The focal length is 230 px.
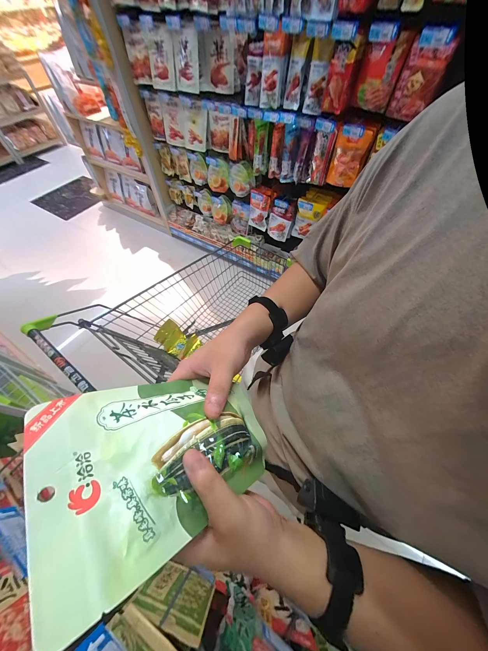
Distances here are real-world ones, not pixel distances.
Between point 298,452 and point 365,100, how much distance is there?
4.830ft

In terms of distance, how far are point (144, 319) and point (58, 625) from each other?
3.174 feet

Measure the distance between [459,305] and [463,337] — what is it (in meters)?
0.024

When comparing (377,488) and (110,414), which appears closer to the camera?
(110,414)

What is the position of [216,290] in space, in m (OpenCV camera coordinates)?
(-0.152, -0.198, 1.287)

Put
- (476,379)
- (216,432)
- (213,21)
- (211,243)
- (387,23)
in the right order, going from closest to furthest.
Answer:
(476,379)
(216,432)
(387,23)
(213,21)
(211,243)

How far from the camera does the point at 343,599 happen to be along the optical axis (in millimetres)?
205

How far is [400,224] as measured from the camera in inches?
8.46

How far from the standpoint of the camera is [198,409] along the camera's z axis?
0.243 metres

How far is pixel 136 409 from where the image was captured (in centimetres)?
22.2

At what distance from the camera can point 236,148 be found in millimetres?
1527

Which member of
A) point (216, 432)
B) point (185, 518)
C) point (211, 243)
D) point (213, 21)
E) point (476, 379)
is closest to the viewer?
point (476, 379)

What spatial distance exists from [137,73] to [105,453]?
2.393 m

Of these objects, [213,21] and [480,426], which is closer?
[480,426]

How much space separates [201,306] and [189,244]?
1552 millimetres

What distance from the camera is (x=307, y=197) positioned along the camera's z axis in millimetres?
1551

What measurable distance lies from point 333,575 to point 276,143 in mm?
1743

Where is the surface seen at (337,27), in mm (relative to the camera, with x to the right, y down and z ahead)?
(344, -1095, 841)

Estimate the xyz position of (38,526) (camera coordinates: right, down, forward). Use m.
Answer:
(-0.129, 0.127, 0.144)

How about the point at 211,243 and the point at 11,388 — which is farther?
the point at 211,243

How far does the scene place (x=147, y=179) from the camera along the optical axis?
7.527 feet

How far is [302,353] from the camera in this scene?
346 mm

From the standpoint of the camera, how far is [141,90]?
5.448 ft
